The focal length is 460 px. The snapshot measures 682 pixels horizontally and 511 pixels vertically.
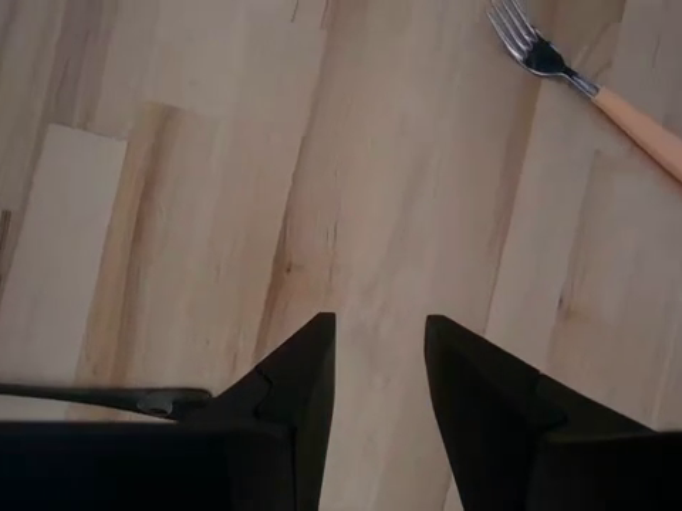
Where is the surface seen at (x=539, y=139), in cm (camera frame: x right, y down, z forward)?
(12.6, -7.4, 29.1)

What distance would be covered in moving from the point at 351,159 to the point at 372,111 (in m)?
0.03

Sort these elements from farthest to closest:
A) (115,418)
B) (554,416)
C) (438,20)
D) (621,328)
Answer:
(621,328), (438,20), (115,418), (554,416)

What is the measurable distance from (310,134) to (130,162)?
101 mm

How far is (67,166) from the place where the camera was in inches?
9.80

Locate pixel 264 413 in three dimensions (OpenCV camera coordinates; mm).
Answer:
(-10, 21, 61)

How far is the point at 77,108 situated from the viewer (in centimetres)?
24.9

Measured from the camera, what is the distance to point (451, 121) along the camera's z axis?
28.2 cm

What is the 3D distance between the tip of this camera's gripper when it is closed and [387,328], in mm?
171

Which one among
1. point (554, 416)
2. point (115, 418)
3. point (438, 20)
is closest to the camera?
point (554, 416)

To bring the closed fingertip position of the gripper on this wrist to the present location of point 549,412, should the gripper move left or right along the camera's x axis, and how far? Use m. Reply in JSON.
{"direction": "right", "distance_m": 0.017}

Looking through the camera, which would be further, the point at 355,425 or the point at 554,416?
the point at 355,425

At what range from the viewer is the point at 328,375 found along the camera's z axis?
3.54 inches

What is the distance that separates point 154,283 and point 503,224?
0.694ft

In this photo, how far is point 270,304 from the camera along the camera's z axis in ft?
0.87

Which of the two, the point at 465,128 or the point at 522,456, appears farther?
the point at 465,128

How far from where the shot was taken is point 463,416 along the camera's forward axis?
81 millimetres

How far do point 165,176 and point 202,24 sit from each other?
8.8cm

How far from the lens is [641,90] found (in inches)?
11.90

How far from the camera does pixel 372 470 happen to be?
0.28 m

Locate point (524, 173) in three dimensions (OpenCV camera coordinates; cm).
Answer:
(11.7, -5.2, 29.0)

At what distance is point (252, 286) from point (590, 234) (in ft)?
0.72

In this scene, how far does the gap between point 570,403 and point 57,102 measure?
28.0 centimetres

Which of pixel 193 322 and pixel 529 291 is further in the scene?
pixel 529 291

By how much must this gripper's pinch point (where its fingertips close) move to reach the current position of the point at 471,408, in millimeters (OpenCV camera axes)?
(11, 6, -31)

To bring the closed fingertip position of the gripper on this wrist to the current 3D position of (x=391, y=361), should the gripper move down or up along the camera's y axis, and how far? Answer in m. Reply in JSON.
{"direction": "down", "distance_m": 0.044}

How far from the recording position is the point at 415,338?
0.28 meters
